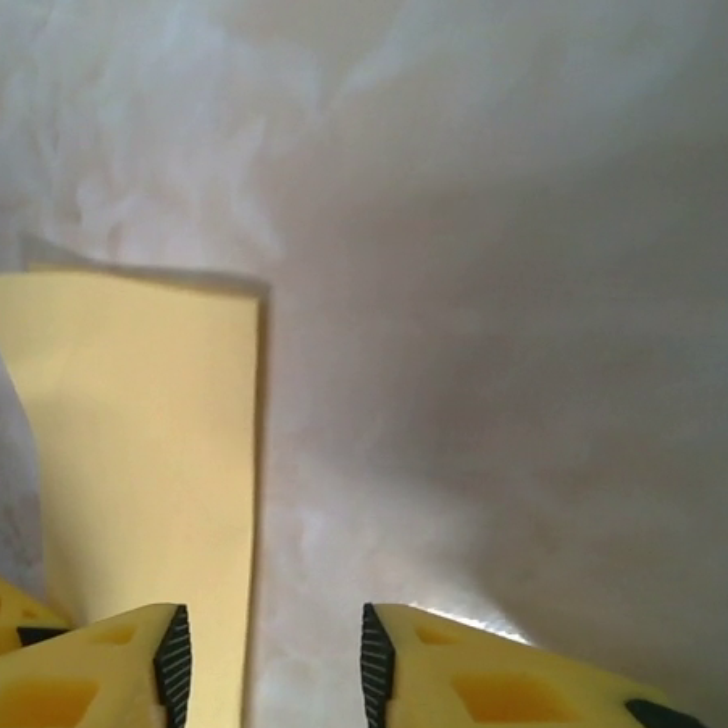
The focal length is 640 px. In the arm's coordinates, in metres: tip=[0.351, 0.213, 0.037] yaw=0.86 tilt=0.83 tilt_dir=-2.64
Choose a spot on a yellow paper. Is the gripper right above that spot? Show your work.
Yellow paper: at (131, 370)
Going straight down, the gripper lands at: (382, 575)
Gap right in the picture ~ -0.073 m
Gap up in the picture ~ 0.030 m
Picture right, in the arm's axes = (cos(yaw), sin(yaw)) = (cos(0.86), sin(0.86)) = (0.652, 0.758)
Picture up, in the arm's axes = (-sin(yaw), cos(yaw)) = (-0.758, 0.652)
Move = gap right * picture right + gap up * picture up = -0.073 * (0.652, 0.758) + 0.030 * (-0.758, 0.652) = (-0.070, -0.036) m
Goal = tip + move = (0.351, 0.213) + (-0.070, -0.036) = (0.281, 0.177) m
Distance to move = sqrt((-0.070)**2 + (-0.036)**2) = 0.079 m
Lined up (within 0.02 m)? 0.079 >= 0.02, so no
